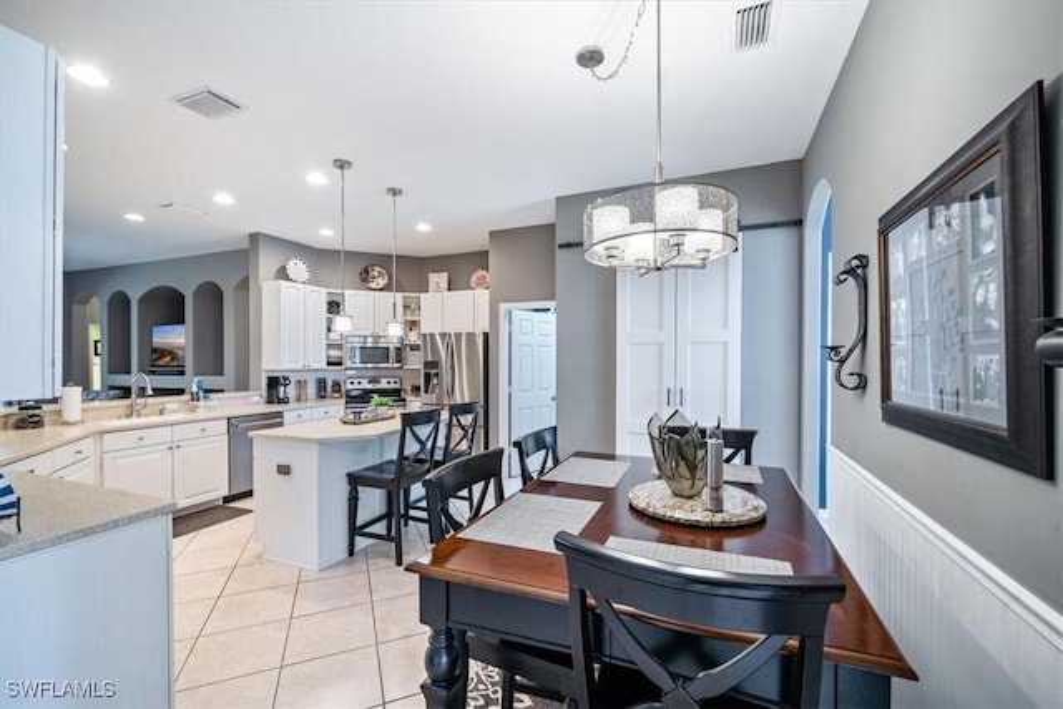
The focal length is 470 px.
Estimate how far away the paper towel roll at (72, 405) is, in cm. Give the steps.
Endpoints: (71, 383), (70, 423)
Actual size ≈ 33.1 cm
Size in the image = √((71 - 70)² + (423 - 383)²) = 40 px
Depth = focal length · actual size / size in the image = 470 · 33.1 / 40 = 388.9 cm
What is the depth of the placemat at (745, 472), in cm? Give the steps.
Endpoints: (724, 472), (761, 476)
Actual size ≈ 17.5 cm
Size in the image = √((761 - 724)² + (476 - 472)²) = 37 px
Depth = focal length · actual size / size in the image = 470 · 17.5 / 37 = 222.3 cm
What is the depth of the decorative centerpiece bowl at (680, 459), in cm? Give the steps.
Endpoints: (673, 409), (691, 498)
Actual size ≈ 33.1 cm
Size in the image = √((691 - 673)² + (498 - 409)²) = 91 px
Depth = focal length · actual size / size in the image = 470 · 33.1 / 91 = 171.0 cm
